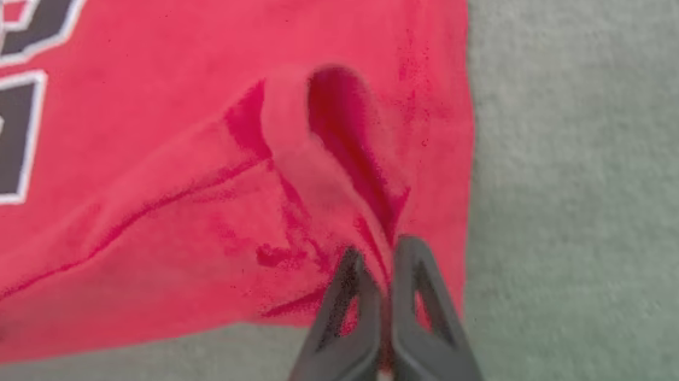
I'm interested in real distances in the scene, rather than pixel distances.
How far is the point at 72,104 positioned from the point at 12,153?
26 millimetres

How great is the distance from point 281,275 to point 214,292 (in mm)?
21

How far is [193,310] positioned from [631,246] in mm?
111

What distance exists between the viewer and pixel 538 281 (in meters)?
0.14

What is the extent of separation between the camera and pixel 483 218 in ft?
0.48

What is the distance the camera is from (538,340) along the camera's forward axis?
137 millimetres

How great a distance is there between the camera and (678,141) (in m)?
0.14

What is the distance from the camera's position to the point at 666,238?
13.3 centimetres

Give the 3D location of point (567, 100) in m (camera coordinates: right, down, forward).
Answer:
(0.058, -0.023, 0.149)

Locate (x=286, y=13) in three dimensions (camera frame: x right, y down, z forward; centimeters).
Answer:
(-1.6, -5.3, 17.5)

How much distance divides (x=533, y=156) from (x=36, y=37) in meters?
0.17

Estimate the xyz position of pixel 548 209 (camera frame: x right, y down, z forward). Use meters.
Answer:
(0.051, 0.005, 0.143)

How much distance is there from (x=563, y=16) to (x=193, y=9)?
113 millimetres

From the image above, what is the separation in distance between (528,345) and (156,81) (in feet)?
0.43

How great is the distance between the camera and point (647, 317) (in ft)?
0.43

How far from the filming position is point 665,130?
5.48 inches

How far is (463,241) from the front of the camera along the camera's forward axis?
14.5cm

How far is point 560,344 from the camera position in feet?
0.44
